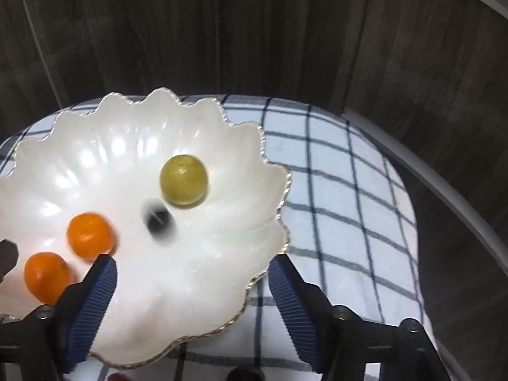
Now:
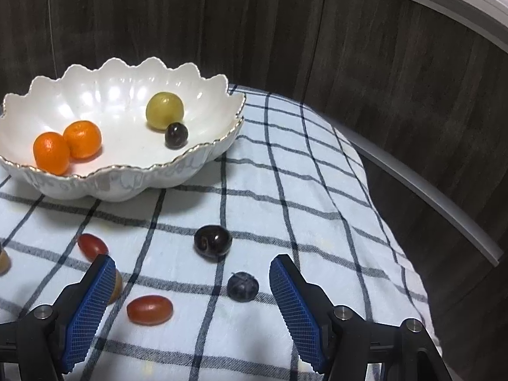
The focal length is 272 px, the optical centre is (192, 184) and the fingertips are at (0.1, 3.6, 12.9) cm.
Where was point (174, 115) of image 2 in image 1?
[196, 191]
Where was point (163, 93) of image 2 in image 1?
[179, 157]
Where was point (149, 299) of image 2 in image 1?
out of view
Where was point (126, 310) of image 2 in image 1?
out of view
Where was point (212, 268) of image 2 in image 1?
out of view
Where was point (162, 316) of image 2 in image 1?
out of view
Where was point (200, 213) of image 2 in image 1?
[233, 336]
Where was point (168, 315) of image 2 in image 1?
out of view
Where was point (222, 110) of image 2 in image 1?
[255, 179]
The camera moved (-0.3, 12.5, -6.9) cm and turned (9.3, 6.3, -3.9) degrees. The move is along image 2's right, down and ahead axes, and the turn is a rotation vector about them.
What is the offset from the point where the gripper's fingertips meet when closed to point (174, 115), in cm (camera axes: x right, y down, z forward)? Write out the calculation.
In image 1: (196, 191)
Lens distortion: small
Without the rotation = (196, 191) rotated by (-9.3, -6.3, 3.9) degrees = (164, 235)
Shift in y = 235 - 115 = 120 px
Pixels from centre = 235 - 184 = 51 px
Depth = (focal length * move down - pixels from centre * move ahead) / shift = (272 * 12.5 - 51 * (-6.9)) / 120 = (3400 - (-351.9)) / 120 = 3751.9 / 120 = 31.3 cm
Right of the camera: about -2.2 cm
Down from the camera: about -8.2 cm
From the fingertips = (right, down, depth) - fingertips = (-2.2, -8.2, 31.3) - (0.1, 3.6, 12.9) = (-2.3, -11.8, 18.4) cm
If I closed now, would that point be between the fingertips? no
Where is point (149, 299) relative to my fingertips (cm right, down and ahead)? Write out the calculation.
In image 1: out of view, so can't triangulate
Estimated depth: about 15.7 cm
Right of the camera: about -2.7 cm
Down from the camera: about 7.2 cm
From the fingertips = (right, down, depth) - fingertips = (-2.7, 7.2, 15.7) - (0.1, 3.6, 12.9) = (-2.8, 3.6, 2.8) cm
If I closed now, would that point be between the fingertips? no
